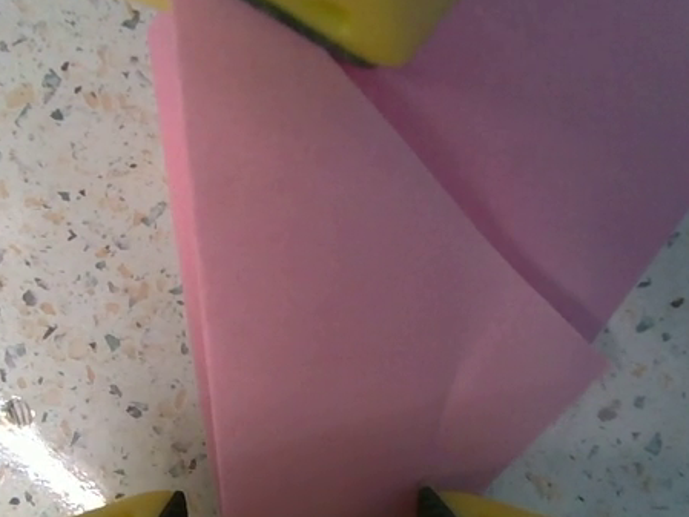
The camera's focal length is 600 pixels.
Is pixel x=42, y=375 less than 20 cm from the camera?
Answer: Yes.
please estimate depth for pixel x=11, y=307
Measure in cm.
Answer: 10.0
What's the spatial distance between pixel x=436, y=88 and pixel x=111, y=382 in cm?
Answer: 7.6
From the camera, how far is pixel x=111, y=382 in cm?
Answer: 10.1
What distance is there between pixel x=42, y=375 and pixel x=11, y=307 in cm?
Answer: 1.3
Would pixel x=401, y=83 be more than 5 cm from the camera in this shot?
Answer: Yes.
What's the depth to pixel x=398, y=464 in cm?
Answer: 10.1
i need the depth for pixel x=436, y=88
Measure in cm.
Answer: 10.8
